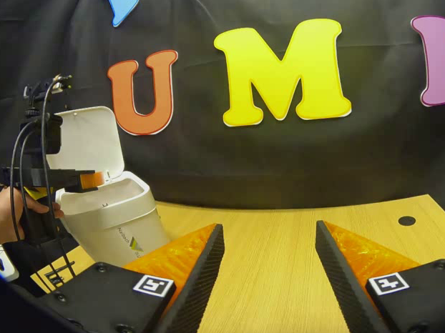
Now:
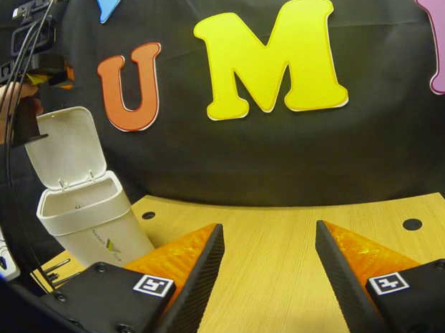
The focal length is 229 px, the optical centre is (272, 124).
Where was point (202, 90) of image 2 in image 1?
[219, 98]
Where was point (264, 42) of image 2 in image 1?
[280, 57]
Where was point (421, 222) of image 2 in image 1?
[415, 222]
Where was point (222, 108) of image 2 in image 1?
[238, 116]
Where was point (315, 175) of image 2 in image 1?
[319, 178]
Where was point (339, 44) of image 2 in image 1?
[345, 61]
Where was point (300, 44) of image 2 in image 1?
[311, 61]
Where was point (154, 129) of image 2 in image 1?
[166, 134]
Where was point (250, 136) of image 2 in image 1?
[260, 142]
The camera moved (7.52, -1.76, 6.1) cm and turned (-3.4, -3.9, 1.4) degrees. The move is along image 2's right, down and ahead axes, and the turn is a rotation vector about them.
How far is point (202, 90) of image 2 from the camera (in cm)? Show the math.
In image 1: (219, 98)
Lens distortion: too large to triangulate
Depth ≈ 59.9 cm
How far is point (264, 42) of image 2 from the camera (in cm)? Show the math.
In image 1: (280, 57)
Lens distortion: too large to triangulate
Depth ≈ 53.9 cm
